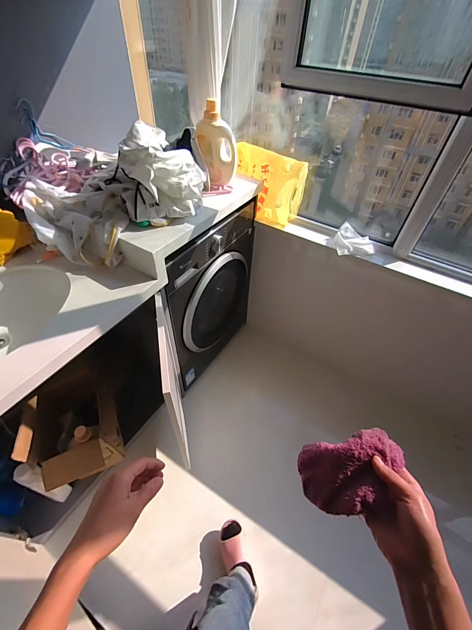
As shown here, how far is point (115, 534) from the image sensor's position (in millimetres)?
326

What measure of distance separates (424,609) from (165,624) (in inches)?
43.26

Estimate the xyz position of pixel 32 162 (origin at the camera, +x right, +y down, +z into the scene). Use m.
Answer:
(-0.731, -0.548, 1.012)

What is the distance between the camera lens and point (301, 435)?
2.12m

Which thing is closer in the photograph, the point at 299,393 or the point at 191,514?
the point at 191,514

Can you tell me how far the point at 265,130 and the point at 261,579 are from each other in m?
1.88

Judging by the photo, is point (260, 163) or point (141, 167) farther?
point (260, 163)

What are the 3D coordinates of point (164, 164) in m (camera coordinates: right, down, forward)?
(-0.206, -0.433, 0.812)

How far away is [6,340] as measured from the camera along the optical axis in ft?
2.96

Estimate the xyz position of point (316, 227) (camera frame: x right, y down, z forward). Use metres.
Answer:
(0.381, -0.413, 1.327)

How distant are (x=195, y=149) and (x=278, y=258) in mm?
1356

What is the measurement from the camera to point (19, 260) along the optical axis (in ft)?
2.96

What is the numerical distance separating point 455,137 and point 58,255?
131.5cm

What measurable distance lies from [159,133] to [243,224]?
18.65 inches

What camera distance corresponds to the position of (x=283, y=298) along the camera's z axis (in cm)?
231.7

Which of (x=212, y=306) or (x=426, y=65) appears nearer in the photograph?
(x=426, y=65)

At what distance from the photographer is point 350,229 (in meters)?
1.24

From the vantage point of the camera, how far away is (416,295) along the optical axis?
58.25 inches

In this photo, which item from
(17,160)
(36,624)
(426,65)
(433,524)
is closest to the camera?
(36,624)

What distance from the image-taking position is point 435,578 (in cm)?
27.6

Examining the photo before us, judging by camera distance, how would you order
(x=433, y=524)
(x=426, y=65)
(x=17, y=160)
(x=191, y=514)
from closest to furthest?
(x=433, y=524) → (x=426, y=65) → (x=17, y=160) → (x=191, y=514)

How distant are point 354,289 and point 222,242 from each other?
1.08m

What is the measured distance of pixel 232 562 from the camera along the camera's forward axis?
100.1 centimetres
